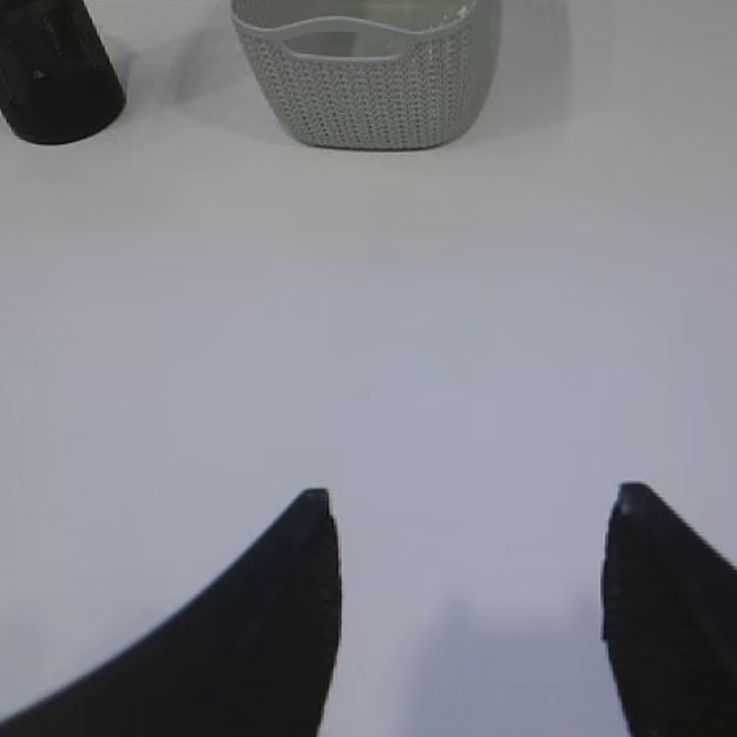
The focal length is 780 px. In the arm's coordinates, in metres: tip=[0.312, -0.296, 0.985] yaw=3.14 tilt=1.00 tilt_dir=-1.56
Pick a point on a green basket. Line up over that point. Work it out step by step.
Green basket: pixel (362, 89)
Where the gripper would land: (468, 715)
Offset right in the picture ≈ -0.059 m
Offset up in the picture ≈ 0.342 m
Picture right, in the arm's axes = (cos(yaw), sin(yaw)) = (cos(3.14), sin(3.14)) = (-1.000, 0.002)
Picture up, in the arm's axes = (-sin(yaw), cos(yaw)) = (-0.002, -1.000)
Move = offset right × picture right + offset up × picture up = -0.059 × (-1.000, 0.002) + 0.342 × (-0.002, -1.000) = (0.058, -0.342) m
New position = tip + move = (0.312, -0.296) + (0.058, -0.342) = (0.370, -0.638) m
Length of the move = √(0.058² + (-0.342)²) = 0.347 m
Lined up already (within 0.02 m)? 0.347 ≥ 0.02, so no
